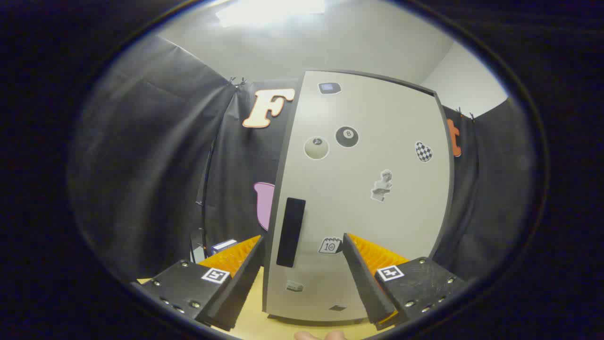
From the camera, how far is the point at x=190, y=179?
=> 25.8 in
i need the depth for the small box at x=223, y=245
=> 20.3 in
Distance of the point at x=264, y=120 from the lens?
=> 30.7 in
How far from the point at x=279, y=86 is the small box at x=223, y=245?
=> 40.0 in
